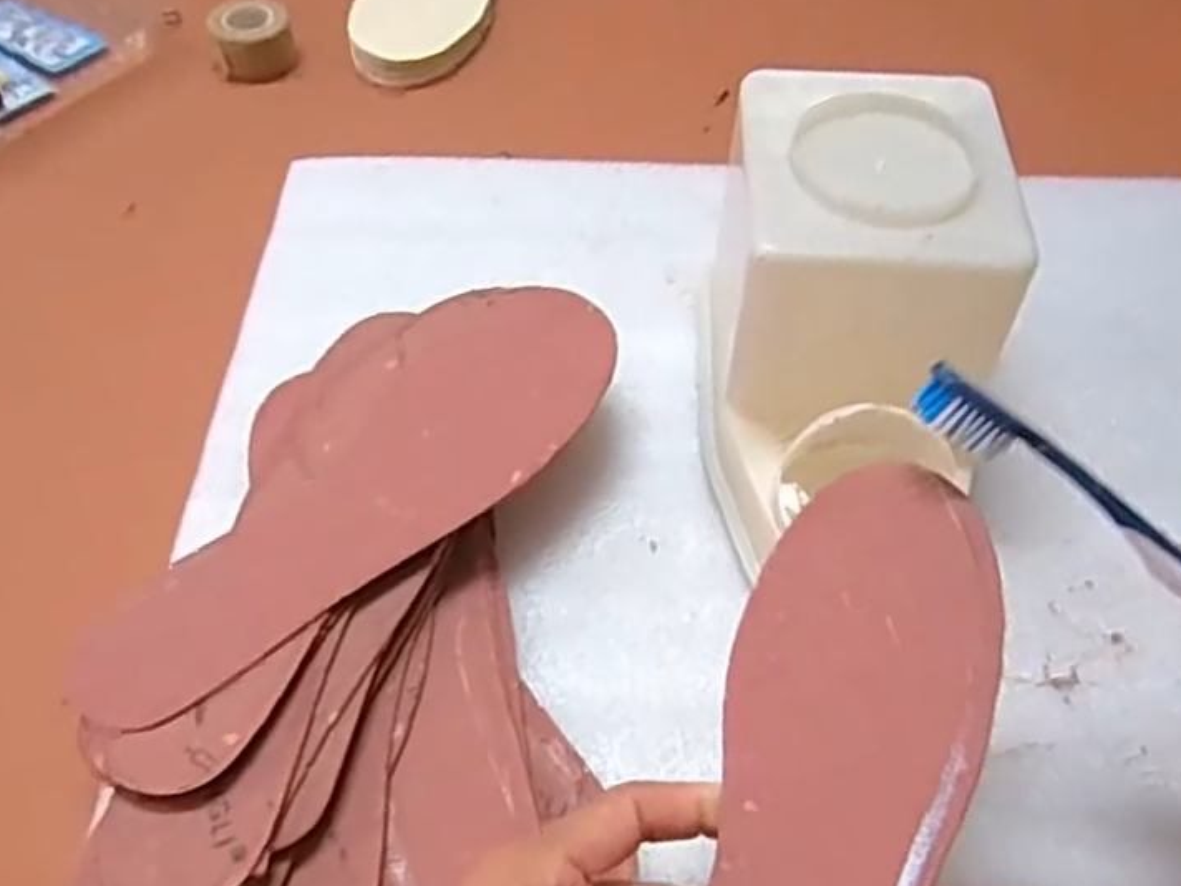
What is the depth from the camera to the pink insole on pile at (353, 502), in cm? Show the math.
Opposite edges: (123, 731), (565, 290)
Real size across the line of sight ≈ 23.1 cm
Size in the image = sqrt((565 - 123)^2 + (731 - 290)^2) = 624 px
Focal length ≈ 1020 px
Depth = focal length * real size / size in the image = 1020 * 23.1 / 624 = 37.8 cm
